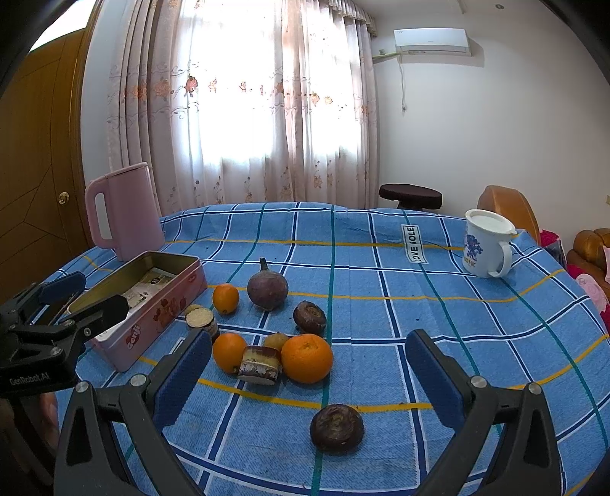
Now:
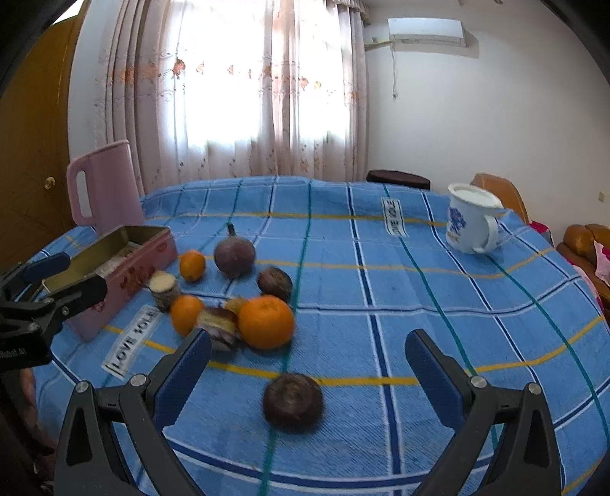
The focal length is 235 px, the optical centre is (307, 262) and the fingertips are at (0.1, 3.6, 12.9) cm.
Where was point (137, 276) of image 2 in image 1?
[170, 307]
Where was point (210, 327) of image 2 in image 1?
[257, 365]
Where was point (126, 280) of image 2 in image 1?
[158, 312]
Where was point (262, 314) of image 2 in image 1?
[304, 352]
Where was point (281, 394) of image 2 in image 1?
[328, 424]
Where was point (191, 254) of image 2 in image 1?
[225, 287]
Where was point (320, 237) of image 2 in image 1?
[345, 267]
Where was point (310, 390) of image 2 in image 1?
[352, 418]
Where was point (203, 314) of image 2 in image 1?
[247, 353]
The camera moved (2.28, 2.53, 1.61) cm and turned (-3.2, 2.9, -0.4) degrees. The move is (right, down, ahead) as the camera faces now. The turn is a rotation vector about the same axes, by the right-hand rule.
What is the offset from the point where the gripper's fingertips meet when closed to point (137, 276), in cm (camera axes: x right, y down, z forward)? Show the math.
In image 1: (170, 307)
Lens distortion: too large to triangulate
Depth ≈ 23.7 cm
Right of the camera ≈ -21.3 cm
Down from the camera ≈ 1.7 cm
Offset = (right, down, depth) - fingertips = (-21.3, 1.7, 23.7) - (0.1, 3.6, 12.9) = (-21.4, -1.9, 10.8) cm
Would closing now pinch that exact spot? no
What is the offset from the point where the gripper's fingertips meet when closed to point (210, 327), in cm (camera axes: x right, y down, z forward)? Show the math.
In image 1: (257, 365)
Lens distortion: too large to triangulate
Depth ≈ 16.1 cm
Right of the camera ≈ -7.3 cm
Down from the camera ≈ 4.9 cm
Offset = (right, down, depth) - fingertips = (-7.3, 4.9, 16.1) - (0.1, 3.6, 12.9) = (-7.4, 1.3, 3.2) cm
Would closing now pinch that exact spot? no
